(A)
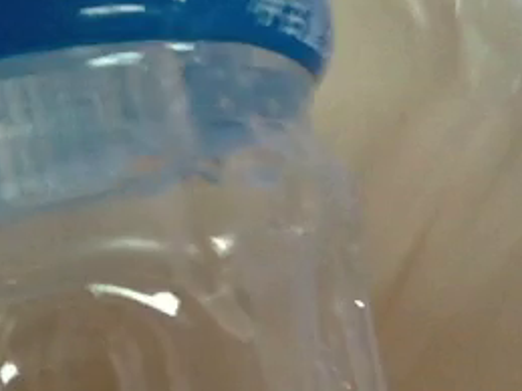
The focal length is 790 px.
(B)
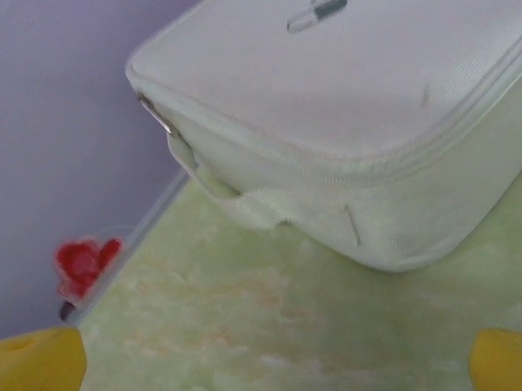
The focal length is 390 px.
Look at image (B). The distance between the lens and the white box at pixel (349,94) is 17.9 cm.
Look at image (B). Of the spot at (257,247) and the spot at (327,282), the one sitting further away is the spot at (257,247).
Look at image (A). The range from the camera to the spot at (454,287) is 21.0 cm.
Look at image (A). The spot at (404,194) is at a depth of 21.8 cm.
